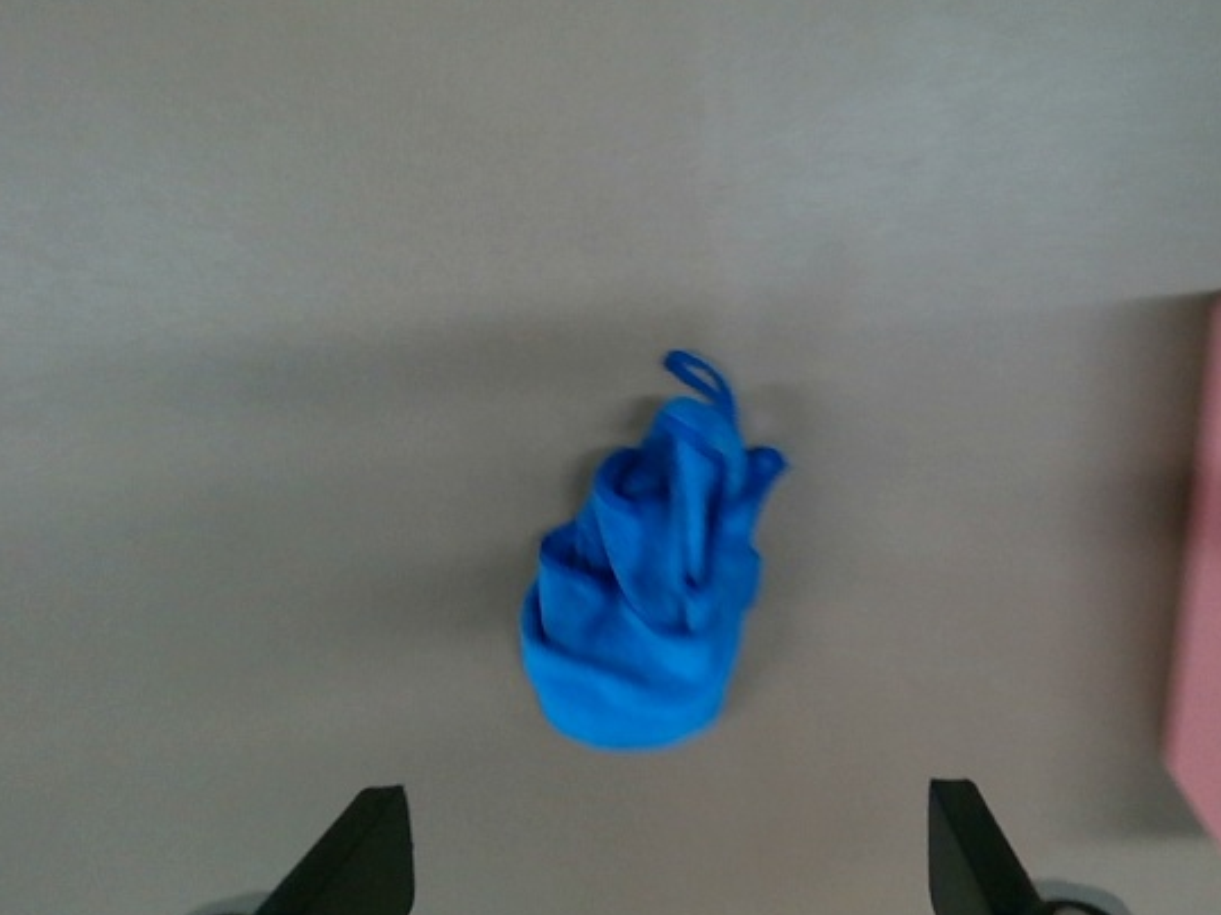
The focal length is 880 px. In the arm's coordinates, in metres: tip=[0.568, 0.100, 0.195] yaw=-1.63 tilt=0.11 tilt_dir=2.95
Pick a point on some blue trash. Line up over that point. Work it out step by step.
Blue trash: at (644, 589)
Going straight down, the gripper lands at: (699, 550)
Offset right in the image ≈ -0.021 m
Offset up in the image ≈ -0.016 m
Image right, in the arm's axes = (cos(yaw), sin(yaw)) = (cos(-1.63), sin(-1.63)) = (-0.059, -0.998)
Image up, in the arm's axes = (-sin(yaw), cos(yaw)) = (0.998, -0.059)
Move = offset right × image right + offset up × image up = -0.021 × (-0.059, -0.998) + (-0.016) × (0.998, -0.059) = (-0.015, 0.022) m
Goal = tip + move = (0.568, 0.100) + (-0.015, 0.022) = (0.553, 0.122) m
Distance to move = √((-0.015)² + 0.022²) = 0.027 m
Already lined up (within 0.02 m)? 0.027 ≥ 0.02, so no
